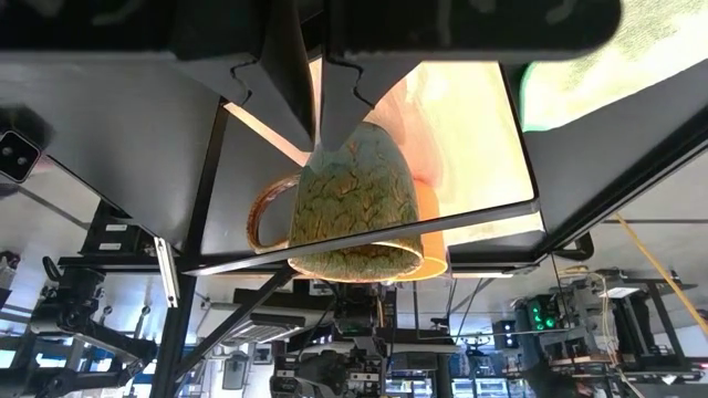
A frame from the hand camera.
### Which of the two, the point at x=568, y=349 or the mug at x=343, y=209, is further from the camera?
Depth comparison of the point at x=568, y=349 and the mug at x=343, y=209: the farther is the point at x=568, y=349.

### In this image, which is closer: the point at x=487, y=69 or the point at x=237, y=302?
Checking the point at x=487, y=69 against the point at x=237, y=302, the one with less depth is the point at x=487, y=69.

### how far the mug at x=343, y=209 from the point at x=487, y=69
The distance separating the mug at x=343, y=209 and the point at x=487, y=69 is roughly 0.15 metres.

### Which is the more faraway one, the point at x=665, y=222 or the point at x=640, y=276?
For the point at x=665, y=222 versus the point at x=640, y=276, the deeper object is the point at x=640, y=276.

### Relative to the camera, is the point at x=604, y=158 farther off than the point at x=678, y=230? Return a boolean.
False

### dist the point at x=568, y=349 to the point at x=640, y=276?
The actual distance between the point at x=568, y=349 and the point at x=640, y=276 is close to 1.08 metres.

